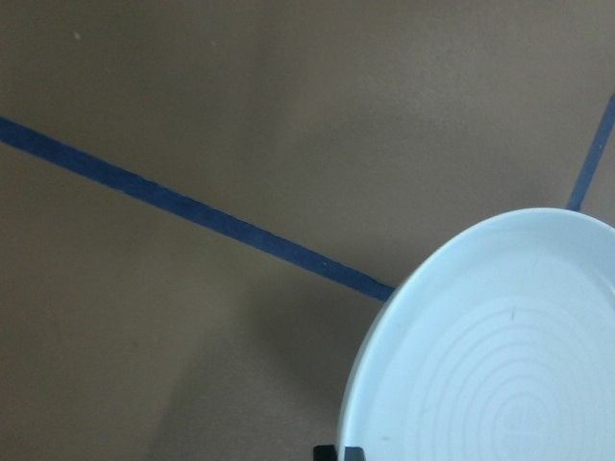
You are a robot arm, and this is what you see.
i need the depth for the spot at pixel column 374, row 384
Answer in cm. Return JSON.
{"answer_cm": 17.5}
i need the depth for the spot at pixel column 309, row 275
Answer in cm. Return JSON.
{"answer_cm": 20.9}
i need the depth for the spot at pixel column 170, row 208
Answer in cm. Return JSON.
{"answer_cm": 19.2}
